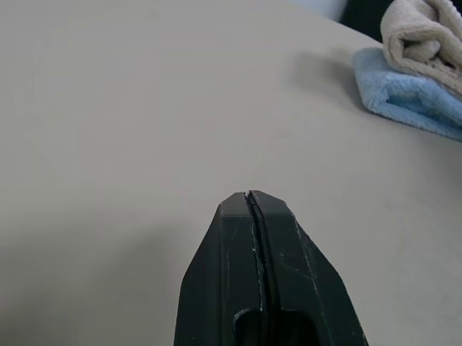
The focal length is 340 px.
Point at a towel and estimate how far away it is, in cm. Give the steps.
Position in the image: (413, 101)
Edges: (410, 124), (436, 82)
Span in pixels = sqrt((436 - 410)^2 + (124 - 82)^2) = 49 px
Actual span ≈ 4.1 cm
Distance from the camera = focal length * actual span / span in pixels = 340 * 4.1 / 49 = 28.4 cm
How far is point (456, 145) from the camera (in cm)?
30.3
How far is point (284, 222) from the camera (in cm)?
7.4
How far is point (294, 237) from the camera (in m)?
0.07
